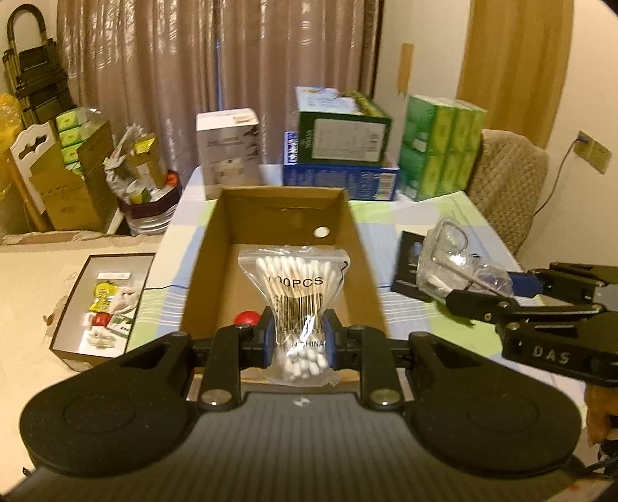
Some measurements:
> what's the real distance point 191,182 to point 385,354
Approximately 0.728 m.
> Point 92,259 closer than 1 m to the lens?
Yes.
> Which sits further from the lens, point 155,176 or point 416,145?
Point 155,176.
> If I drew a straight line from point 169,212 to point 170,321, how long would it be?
Approximately 0.828 m.
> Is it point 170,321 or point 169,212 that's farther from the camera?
Point 169,212.
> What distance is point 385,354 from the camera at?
Approximately 0.082 m.
